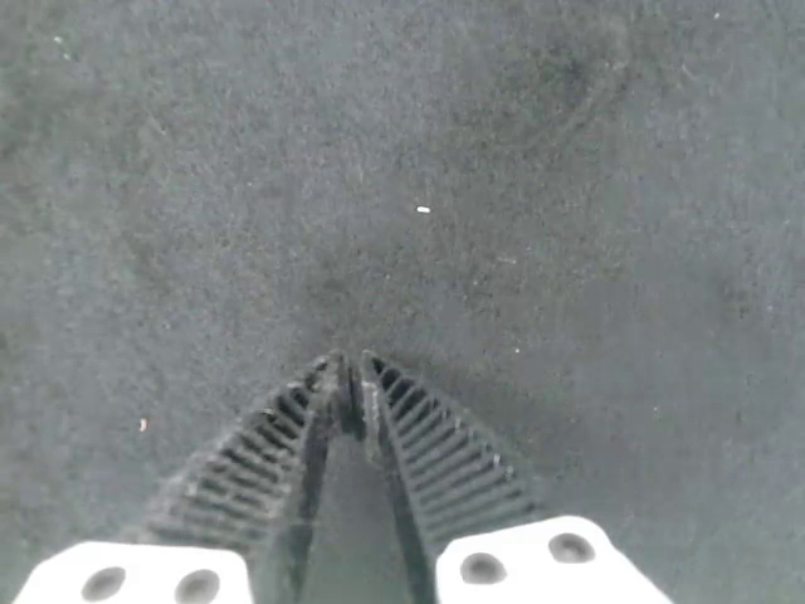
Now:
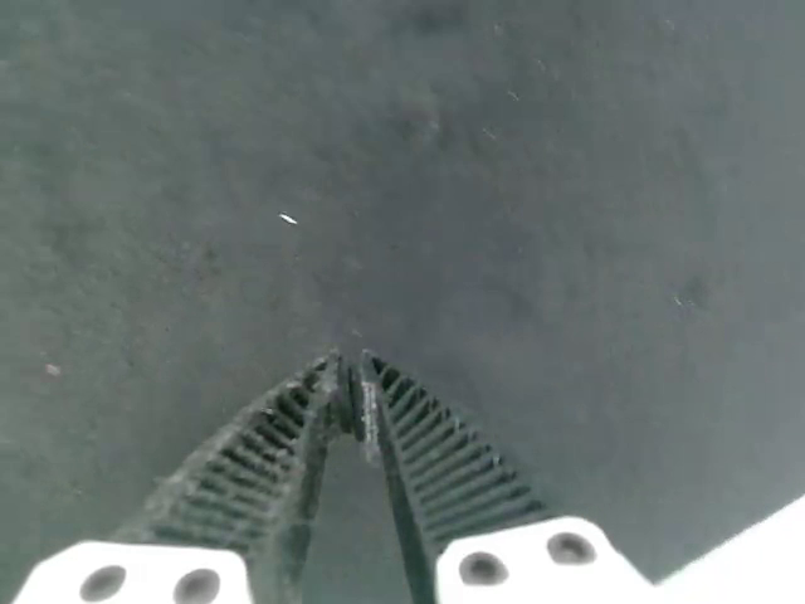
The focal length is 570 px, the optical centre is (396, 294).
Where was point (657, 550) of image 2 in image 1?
out of view
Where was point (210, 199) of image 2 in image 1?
[324, 193]
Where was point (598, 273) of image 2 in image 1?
out of view
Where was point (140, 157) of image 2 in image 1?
[234, 146]
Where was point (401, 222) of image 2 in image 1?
[571, 200]
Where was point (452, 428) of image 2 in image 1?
on the gripper
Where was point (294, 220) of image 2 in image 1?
[432, 211]
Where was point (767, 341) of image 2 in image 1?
out of view
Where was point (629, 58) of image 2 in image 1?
out of view
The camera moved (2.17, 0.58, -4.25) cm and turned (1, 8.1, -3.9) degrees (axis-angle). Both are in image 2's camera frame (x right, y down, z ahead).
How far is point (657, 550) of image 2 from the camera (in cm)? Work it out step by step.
Match in image 1: out of view, so can't triangulate
Depth by eye ≈ 23.5 cm
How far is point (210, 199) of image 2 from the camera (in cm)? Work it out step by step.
Match in image 1: (324, 193)
Lens distortion: small
Without the rotation = (324, 193) rotated by (-1, -8.1, 3.9) degrees = (247, 193)
Parallax in x = 247 − 210 = 37 px
Pixels from centre = 247 − 396 = -149 px
Depth = (focal length × move right − pixels from centre × move ahead) ÷ parallax = (570 × 2.17 − (-149) × (-4.25)) ÷ 37 = (1236.9 − 633.25) ÷ 37 = 603.65 ÷ 37 = 16.3 cm
